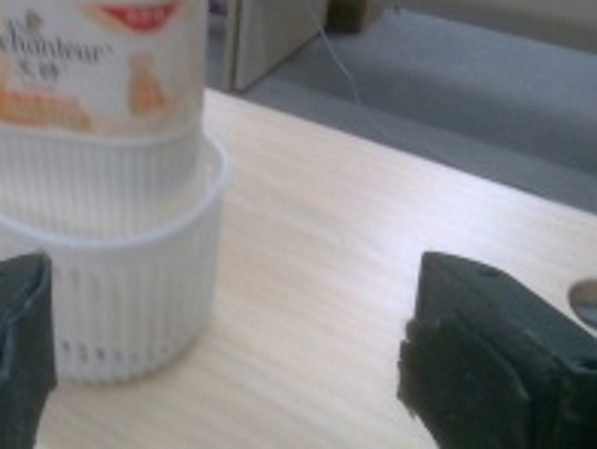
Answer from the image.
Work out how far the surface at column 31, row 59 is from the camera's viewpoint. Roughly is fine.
Roughly 21 cm.

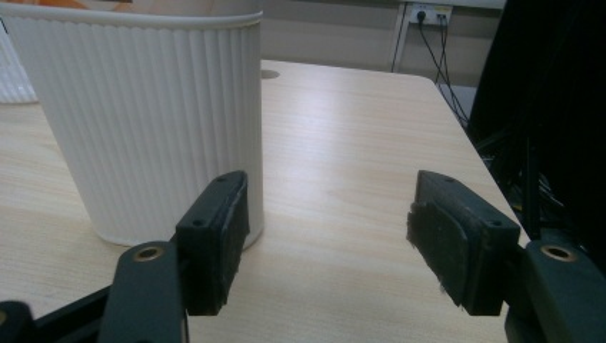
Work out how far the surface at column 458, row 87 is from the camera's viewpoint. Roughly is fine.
Roughly 161 cm.

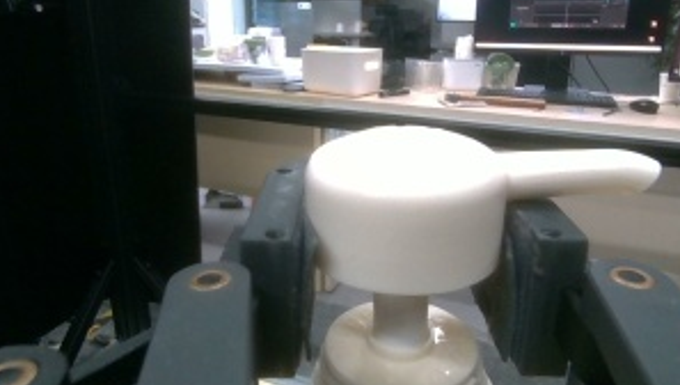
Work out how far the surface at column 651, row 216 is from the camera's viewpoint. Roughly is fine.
Roughly 136 cm.

